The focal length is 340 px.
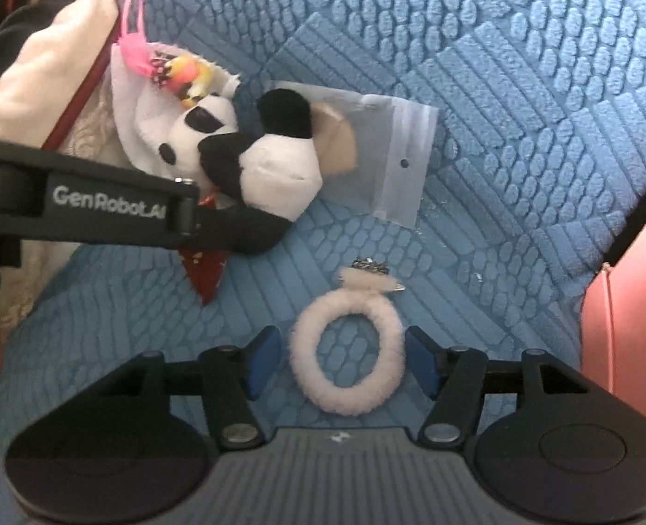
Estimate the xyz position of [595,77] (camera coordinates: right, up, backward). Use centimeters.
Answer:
(12.3, 8.3, -10.1)

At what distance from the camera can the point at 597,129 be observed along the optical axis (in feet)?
0.379

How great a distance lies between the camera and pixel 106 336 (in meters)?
0.178

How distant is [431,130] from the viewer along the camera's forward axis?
17.6 cm

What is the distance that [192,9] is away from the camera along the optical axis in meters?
0.168

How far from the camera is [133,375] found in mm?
76

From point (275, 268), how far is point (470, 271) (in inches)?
4.59

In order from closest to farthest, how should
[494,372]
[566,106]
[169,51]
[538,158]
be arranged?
[494,372], [566,106], [538,158], [169,51]

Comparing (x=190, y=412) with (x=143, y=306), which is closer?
(x=190, y=412)

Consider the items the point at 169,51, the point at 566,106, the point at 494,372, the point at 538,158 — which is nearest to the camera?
the point at 494,372

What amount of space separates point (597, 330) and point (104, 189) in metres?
0.223

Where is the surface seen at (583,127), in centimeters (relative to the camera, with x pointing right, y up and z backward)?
(12.6, 6.5, -12.1)

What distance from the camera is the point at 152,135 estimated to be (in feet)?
0.715

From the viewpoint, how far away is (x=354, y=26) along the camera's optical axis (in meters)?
0.149

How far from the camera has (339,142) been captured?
206mm

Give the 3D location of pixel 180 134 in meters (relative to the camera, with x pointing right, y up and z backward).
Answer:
(-0.088, 0.077, -0.187)

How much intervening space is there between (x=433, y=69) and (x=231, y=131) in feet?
0.412

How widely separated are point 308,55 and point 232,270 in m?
0.138

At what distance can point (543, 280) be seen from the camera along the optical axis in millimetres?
176

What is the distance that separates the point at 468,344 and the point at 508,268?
0.057 m

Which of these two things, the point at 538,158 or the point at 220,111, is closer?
the point at 538,158

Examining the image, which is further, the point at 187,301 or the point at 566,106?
the point at 187,301

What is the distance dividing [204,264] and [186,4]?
173 millimetres
